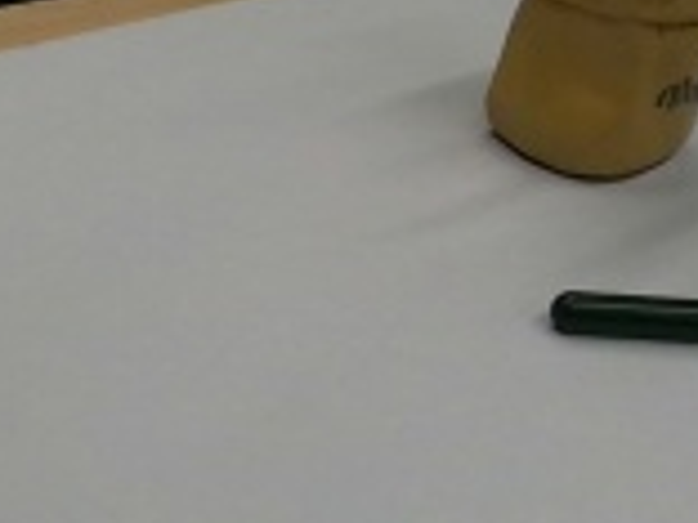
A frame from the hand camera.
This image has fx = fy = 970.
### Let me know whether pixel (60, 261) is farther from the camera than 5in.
yep

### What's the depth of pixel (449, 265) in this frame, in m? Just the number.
0.31

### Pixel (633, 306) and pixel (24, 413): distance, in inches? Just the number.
7

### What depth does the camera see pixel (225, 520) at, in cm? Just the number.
21

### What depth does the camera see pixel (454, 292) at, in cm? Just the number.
30

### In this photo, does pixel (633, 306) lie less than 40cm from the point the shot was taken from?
yep

